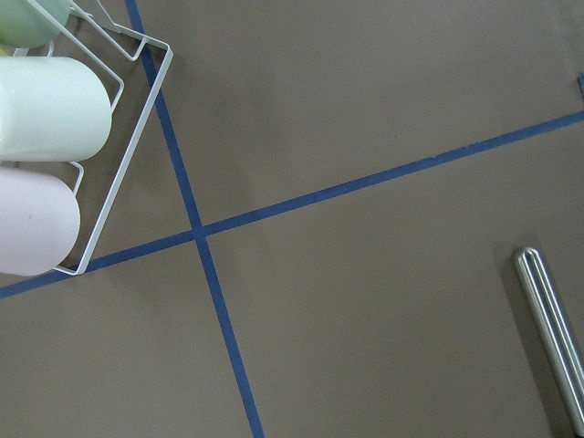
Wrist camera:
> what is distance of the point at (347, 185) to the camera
Approximately 40.1 centimeters.
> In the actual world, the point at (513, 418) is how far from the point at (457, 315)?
Approximately 10.8 centimeters.
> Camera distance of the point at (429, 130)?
Approximately 40.7 centimeters.
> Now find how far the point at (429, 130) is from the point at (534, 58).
Approximately 13.0 centimeters.
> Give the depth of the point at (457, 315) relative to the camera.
Approximately 39.6 centimeters.
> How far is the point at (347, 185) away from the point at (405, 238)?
Approximately 7.4 centimeters.
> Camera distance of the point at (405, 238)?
Approximately 39.9 centimeters.
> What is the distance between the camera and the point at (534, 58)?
Approximately 41.6 centimeters.
